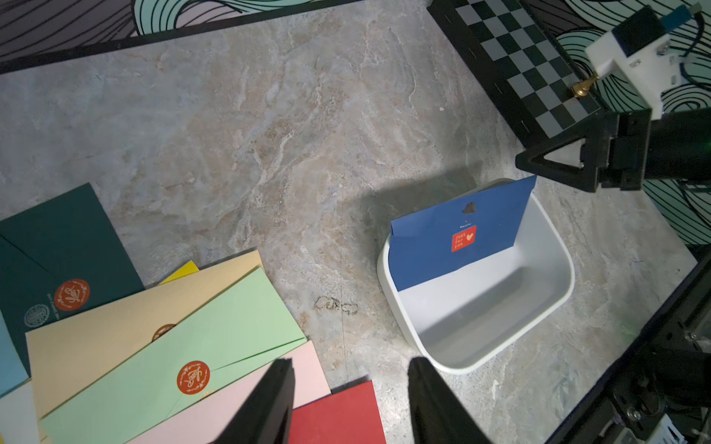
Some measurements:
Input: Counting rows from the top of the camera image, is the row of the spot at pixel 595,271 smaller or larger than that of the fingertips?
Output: smaller
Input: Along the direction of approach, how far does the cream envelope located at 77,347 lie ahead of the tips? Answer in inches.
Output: 4 in
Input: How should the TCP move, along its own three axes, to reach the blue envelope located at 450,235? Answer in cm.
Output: right 12 cm, down 6 cm and forward 21 cm
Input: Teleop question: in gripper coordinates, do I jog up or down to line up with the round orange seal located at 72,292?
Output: down
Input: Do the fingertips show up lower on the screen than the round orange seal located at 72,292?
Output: yes
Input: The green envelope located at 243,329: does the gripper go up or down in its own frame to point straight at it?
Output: down
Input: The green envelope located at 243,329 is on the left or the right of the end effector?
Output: left
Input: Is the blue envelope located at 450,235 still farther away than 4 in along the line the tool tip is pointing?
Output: yes
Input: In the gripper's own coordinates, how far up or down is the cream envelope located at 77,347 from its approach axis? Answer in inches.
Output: down 5 in
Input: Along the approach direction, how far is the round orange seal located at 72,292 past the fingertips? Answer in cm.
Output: 14 cm
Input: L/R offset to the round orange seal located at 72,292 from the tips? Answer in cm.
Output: left 29 cm
